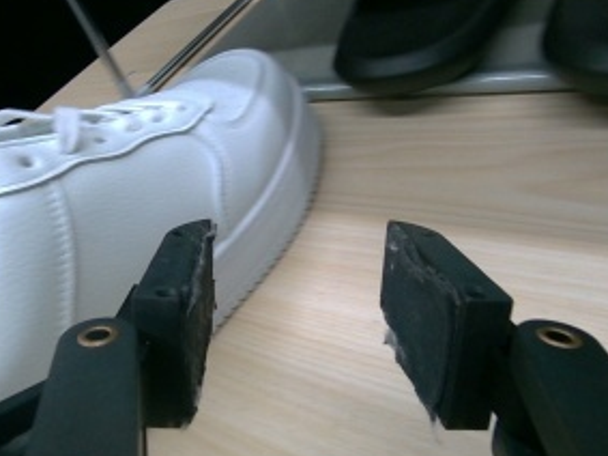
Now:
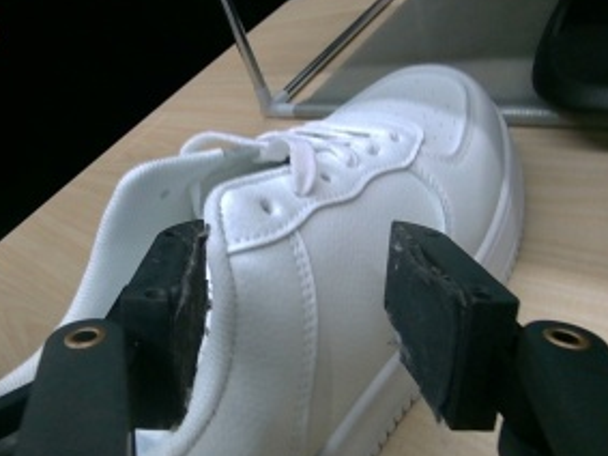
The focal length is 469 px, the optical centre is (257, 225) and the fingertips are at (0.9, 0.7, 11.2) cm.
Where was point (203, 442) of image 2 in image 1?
out of view
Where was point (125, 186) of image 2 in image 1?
out of view
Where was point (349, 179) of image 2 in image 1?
[122, 141]
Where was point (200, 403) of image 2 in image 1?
out of view
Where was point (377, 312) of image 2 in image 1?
[147, 249]
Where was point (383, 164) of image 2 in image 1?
[161, 129]
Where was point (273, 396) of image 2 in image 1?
[30, 316]
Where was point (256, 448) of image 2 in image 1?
[15, 360]
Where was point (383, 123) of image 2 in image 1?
[180, 98]
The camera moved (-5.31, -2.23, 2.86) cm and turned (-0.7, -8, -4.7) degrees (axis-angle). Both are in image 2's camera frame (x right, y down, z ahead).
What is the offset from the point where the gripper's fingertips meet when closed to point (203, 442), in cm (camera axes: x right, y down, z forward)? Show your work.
Match in image 1: out of view, so can't triangulate
Depth ≈ 10.9 cm
Right of the camera = (x - centre x) × depth / focal length = (203 - 257) × 10.9 / 469 = -1.3 cm
Down from the camera = (y - centre y) × depth / focal length = (442 - 225) × 10.9 / 469 = 5.0 cm
From the fingertips = (right, down, depth) - fingertips = (-1.3, 5.0, 10.9) - (0.9, 0.7, 11.2) = (-2.2, 4.3, -0.3) cm
Would closing now pinch that exact spot? no
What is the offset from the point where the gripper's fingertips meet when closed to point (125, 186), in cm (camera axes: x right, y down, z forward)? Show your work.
Match in image 1: out of view, so can't triangulate
Depth ≈ 15.0 cm
Right of the camera = (x - centre x) × depth / focal length = (125 - 257) × 15.0 / 469 = -4.2 cm
Down from the camera = (y - centre y) × depth / focal length = (186 - 225) × 15.0 / 469 = -1.2 cm
From the fingertips = (right, down, depth) - fingertips = (-4.2, -1.2, 15.0) - (0.9, 0.7, 11.2) = (-5.1, -1.9, 3.8) cm
Would closing now pinch that exact spot? no
